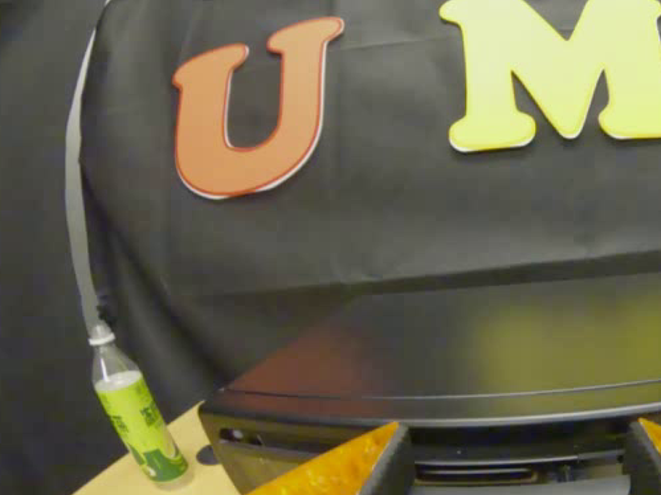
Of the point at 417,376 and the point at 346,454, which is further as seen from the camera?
the point at 417,376

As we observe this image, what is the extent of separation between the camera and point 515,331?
21.2 cm

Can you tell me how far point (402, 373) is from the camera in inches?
7.51

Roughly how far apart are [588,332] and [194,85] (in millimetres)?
728

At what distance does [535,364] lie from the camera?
16.6cm

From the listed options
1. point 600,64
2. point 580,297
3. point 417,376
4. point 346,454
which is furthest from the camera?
point 600,64

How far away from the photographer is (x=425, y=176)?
51.7 cm

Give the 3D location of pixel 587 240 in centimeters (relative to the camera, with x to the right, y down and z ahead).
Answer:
(29.0, -1.3, 43.3)

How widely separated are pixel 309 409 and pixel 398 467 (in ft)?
0.194

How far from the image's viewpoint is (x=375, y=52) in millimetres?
567

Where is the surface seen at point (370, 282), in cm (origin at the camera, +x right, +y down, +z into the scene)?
(4.8, 4.9, 53.1)

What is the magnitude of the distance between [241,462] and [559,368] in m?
0.161

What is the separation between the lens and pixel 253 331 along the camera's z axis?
61.2cm

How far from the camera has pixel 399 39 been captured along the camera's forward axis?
558mm

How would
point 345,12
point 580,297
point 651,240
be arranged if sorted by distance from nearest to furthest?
point 580,297 → point 651,240 → point 345,12

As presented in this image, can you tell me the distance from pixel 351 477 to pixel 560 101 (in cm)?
53.2

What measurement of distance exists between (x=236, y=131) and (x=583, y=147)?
48.9 centimetres

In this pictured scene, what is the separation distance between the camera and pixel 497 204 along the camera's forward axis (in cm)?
48.0

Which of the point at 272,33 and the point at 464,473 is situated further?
the point at 272,33

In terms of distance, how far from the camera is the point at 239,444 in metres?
0.185

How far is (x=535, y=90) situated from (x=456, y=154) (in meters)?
0.143

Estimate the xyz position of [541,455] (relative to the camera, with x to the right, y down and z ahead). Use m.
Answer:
(0.066, 0.084, 0.120)
